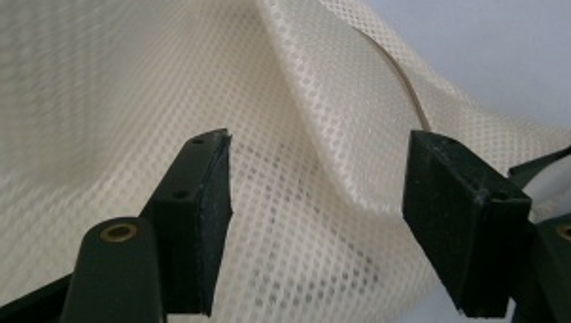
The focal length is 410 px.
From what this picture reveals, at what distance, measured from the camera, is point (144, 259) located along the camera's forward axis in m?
0.065

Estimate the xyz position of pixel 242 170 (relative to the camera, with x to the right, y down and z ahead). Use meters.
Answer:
(-0.020, 0.004, 0.192)

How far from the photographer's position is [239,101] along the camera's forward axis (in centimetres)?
20.8

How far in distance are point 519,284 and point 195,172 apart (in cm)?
6.6

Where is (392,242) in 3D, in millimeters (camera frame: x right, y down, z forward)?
(50, 38, 193)

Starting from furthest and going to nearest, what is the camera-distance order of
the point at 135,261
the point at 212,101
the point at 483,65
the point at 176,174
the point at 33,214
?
the point at 483,65 > the point at 212,101 > the point at 33,214 > the point at 176,174 > the point at 135,261

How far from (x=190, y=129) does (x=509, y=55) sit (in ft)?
0.867

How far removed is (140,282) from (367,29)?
0.239 meters

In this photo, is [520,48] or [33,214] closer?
[33,214]

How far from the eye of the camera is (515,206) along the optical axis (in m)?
0.073

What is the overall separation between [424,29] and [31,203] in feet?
0.889

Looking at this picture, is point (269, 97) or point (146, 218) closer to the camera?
point (146, 218)

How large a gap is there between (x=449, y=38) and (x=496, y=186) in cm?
25.9

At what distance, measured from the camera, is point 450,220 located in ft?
0.277

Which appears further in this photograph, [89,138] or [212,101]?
[212,101]

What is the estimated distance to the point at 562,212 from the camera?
271 millimetres

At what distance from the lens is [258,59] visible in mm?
214

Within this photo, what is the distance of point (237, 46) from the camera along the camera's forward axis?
213 millimetres

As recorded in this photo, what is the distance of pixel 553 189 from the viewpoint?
0.176 meters

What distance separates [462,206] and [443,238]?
1.1 centimetres

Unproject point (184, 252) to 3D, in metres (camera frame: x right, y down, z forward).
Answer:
(-0.019, 0.017, 0.078)

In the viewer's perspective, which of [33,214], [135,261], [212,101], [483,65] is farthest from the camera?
[483,65]

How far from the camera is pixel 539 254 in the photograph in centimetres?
6.9
